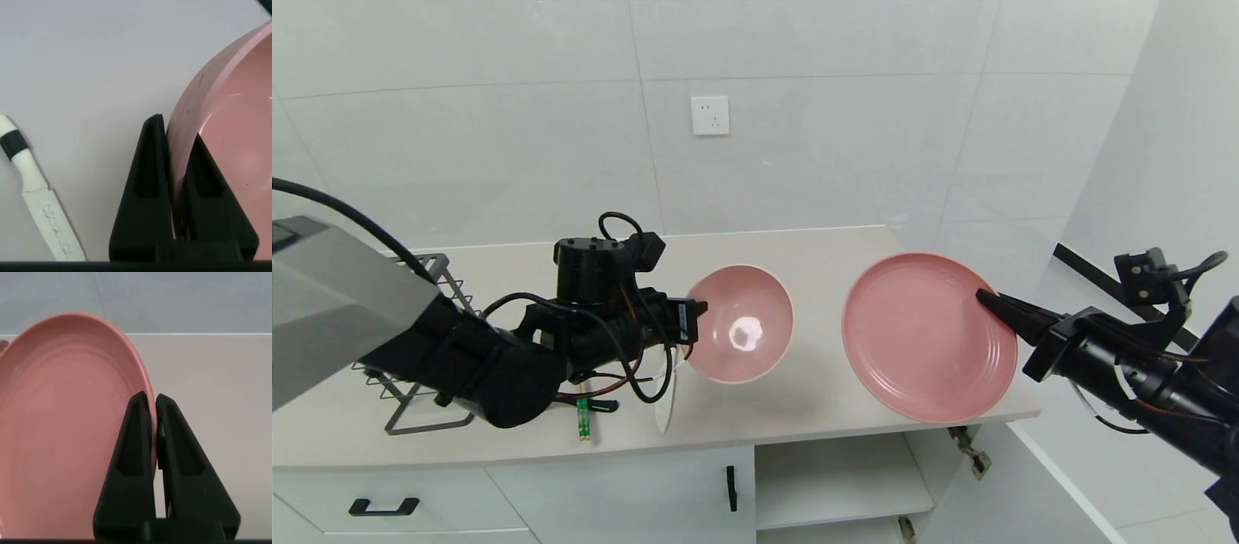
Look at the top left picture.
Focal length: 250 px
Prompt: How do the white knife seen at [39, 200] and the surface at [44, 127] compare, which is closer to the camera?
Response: the white knife seen at [39, 200]

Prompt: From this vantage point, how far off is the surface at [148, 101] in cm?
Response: 34.4cm

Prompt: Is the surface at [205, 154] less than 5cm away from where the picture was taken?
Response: no

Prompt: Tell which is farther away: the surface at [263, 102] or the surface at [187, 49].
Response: the surface at [187, 49]

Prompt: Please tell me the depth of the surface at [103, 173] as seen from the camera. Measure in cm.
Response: 28.4cm

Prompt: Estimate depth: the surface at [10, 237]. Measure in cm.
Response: 23.8cm

